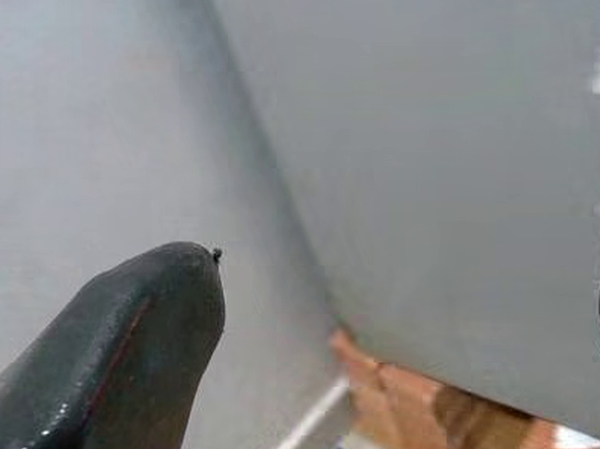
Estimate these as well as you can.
In camera coordinates, the surface at (43, 346) has a depth of 0.07 m.
The actual distance between the surface at (43, 346) and the surface at (477, 40) is close to 0.42 m.
The distance separating the surface at (196, 373) and the surface at (497, 47) is roughly 0.39 m.
From the lens, the surface at (477, 40) is about 0.43 m away.
Along the camera's viewing axis, the surface at (485, 425) is 0.86 m out.
Measured from the camera, the surface at (196, 373) is 0.10 m away.
